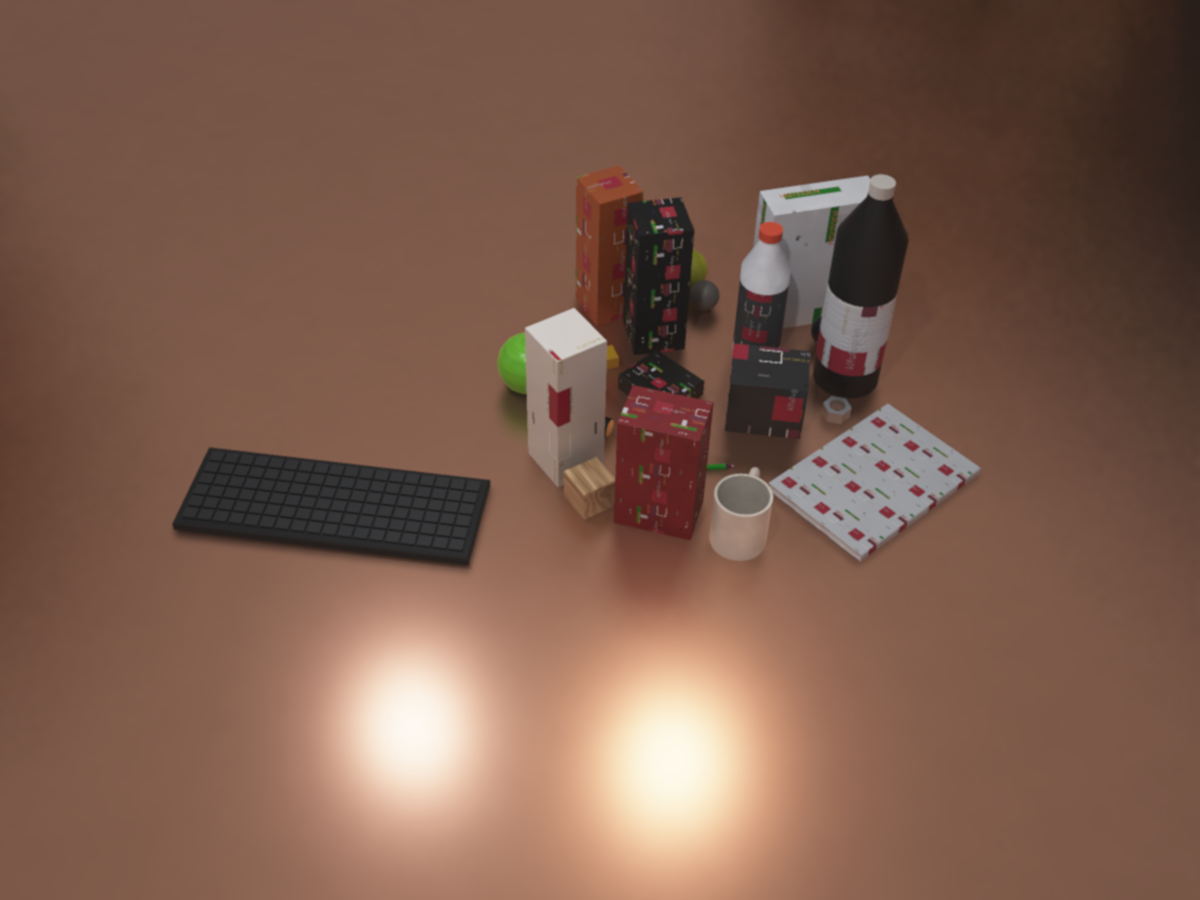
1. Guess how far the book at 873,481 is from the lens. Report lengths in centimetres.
roughly 171 cm
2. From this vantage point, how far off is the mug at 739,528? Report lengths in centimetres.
roughly 159 cm
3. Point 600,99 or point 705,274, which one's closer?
point 705,274
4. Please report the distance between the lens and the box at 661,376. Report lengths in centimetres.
roughly 182 cm
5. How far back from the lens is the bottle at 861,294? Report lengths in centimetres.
roughly 171 cm
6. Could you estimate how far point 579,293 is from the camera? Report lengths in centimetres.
roughly 195 cm
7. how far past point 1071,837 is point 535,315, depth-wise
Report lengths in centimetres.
roughly 56 cm
